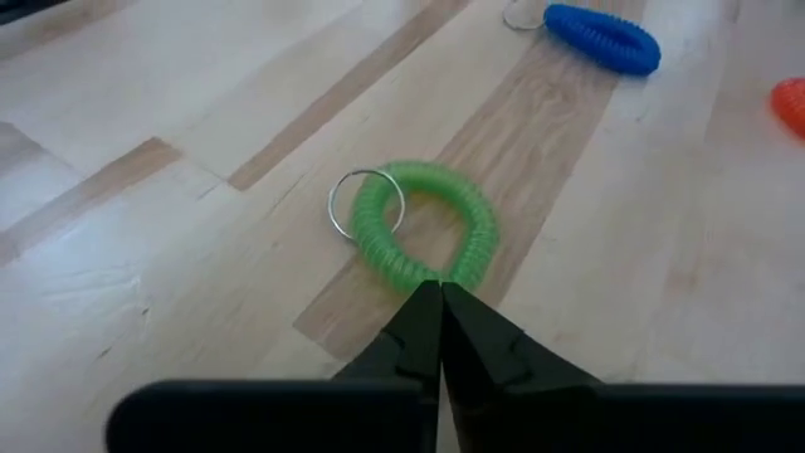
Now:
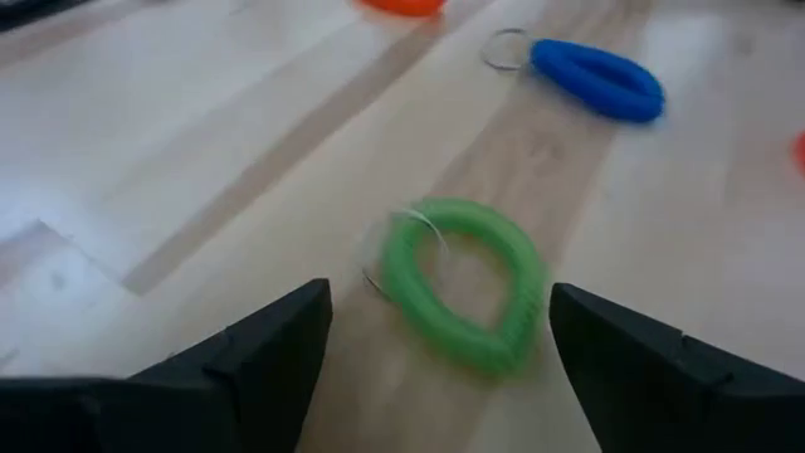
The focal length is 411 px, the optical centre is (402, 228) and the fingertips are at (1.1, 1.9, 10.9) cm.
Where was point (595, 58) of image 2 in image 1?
[601, 21]
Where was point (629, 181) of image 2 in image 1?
[627, 122]
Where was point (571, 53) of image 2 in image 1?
[580, 16]
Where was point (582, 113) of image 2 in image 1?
[590, 67]
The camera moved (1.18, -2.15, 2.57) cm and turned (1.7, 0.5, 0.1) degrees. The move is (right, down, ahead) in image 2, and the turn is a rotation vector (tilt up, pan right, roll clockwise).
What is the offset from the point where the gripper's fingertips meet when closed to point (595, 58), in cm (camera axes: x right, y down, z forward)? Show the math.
In image 1: (601, 21)
Lens distortion: small, but the shift is too small to rely on once the turn is undone
Depth ~ 17.1 cm
Right of the camera = (x - centre x) * depth / focal length = (595 - 402) * 17.1 / 411 = 8.0 cm
Down from the camera = (y - centre y) * depth / focal length = (58 - 228) * 17.1 / 411 = -7.1 cm
From the fingertips = (right, down, depth) - fingertips = (8.0, -7.1, 17.1) - (1.1, 1.9, 10.9) = (6.9, -9.0, 6.2) cm
Would closing now pinch that exact spot? no
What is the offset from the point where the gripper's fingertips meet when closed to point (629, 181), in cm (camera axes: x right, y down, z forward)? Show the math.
In image 1: (627, 122)
Lens distortion: small
Corrected for the turn = (627, 122) rotated by (-1.7, -0.5, -0.1) degrees = (621, 135)
Shift in y = 135 - 181 = -46 px
Pixels from centre = 135 - 228 = -93 px
Depth = (focal length * move down - pixels from centre * move ahead) / shift = (411 * (-2.15) - (-93) * 2.57) / (-46) = (-883.65 - (-239.01)) / (-46) = -644.64 / (-46) = 14.0 cm
Right of the camera = (x - centre x) * depth / focal length = (629 - 402) * 14.0 / 411 = 7.7 cm
Down from the camera = (y - centre y) * depth / focal length = (181 - 228) * 14.0 / 411 = -1.6 cm
From the fingertips = (right, down, depth) - fingertips = (7.7, -1.6, 14.0) - (1.1, 1.9, 10.9) = (6.6, -3.5, 3.1) cm
Would closing now pinch that exact spot? no
